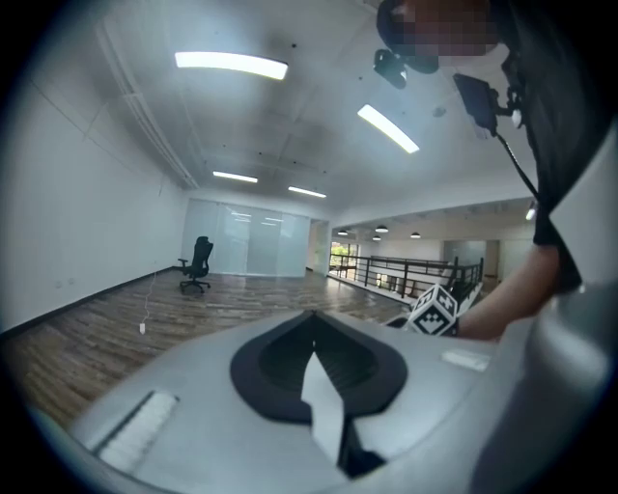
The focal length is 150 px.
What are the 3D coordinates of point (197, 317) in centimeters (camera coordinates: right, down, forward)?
(-145.4, 97.2, 151.4)

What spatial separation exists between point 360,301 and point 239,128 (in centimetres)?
457.9

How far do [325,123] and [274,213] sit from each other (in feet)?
9.931

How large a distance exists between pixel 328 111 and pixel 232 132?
84.88 inches

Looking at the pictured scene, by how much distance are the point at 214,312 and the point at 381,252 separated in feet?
17.777

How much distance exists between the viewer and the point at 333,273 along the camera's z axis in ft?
17.417

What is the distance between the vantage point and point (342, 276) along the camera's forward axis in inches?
206.17

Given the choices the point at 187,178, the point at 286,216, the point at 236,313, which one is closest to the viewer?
the point at 236,313

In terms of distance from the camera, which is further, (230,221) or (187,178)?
(230,221)

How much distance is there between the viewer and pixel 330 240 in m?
5.333

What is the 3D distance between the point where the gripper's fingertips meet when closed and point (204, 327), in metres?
2.002

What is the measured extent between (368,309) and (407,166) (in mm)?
3345

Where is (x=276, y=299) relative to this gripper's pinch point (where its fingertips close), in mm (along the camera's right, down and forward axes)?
(-631, 1026, 2566)

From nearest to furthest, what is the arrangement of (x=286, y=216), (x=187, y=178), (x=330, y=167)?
(x=187, y=178)
(x=330, y=167)
(x=286, y=216)

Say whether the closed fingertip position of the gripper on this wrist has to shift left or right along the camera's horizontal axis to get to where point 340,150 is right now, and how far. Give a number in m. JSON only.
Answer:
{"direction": "right", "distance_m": 0.751}

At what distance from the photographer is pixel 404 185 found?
9.982 feet

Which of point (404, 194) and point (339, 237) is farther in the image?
point (339, 237)

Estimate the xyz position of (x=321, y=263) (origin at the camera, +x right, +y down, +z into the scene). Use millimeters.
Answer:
(460, 775, 5534)

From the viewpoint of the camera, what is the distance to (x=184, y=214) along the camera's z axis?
3481 millimetres

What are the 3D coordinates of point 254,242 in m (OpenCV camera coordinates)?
(-1.687, -0.032, 4.359)

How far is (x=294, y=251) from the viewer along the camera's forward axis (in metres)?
4.900

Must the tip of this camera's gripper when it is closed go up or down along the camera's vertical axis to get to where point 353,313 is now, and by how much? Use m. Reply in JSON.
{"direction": "down", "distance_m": 1.139}

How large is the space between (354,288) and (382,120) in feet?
12.727

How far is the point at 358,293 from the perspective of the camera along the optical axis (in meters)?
3.486

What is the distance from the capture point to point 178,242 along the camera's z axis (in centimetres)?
333.7

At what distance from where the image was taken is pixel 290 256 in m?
4.840
